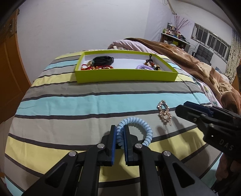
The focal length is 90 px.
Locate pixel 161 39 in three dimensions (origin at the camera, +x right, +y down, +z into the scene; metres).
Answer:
(1.086, -1.652, 1.776)

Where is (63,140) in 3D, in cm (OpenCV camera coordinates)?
(-8.1, 5.4, 11.0)

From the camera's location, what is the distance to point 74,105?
0.15 m

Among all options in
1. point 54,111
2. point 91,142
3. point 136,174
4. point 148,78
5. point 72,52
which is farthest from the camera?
point 72,52

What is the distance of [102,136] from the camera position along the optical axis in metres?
0.12

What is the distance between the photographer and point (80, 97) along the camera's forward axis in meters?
0.17

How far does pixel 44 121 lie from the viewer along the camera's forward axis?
0.12 meters

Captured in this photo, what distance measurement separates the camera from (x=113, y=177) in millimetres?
87

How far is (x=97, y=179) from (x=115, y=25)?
61.65 inches

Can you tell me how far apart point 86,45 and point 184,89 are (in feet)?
4.13

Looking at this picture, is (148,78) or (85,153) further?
(148,78)

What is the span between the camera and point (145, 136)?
0.13 metres

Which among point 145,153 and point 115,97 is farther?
point 115,97

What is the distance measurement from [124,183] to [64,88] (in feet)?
0.69

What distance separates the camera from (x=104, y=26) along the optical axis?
0.96 metres

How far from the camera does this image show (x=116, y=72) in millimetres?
193

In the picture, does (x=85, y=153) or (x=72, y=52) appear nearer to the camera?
(x=85, y=153)

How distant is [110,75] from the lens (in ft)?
0.65

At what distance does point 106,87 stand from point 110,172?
0.16m

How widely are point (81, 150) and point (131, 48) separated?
66.3 cm

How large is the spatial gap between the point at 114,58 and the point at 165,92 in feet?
0.70

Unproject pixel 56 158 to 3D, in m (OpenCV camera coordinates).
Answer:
(-0.086, 0.075, 0.090)

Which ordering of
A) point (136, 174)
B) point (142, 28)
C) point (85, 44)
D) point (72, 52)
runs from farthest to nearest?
1. point (142, 28)
2. point (85, 44)
3. point (72, 52)
4. point (136, 174)
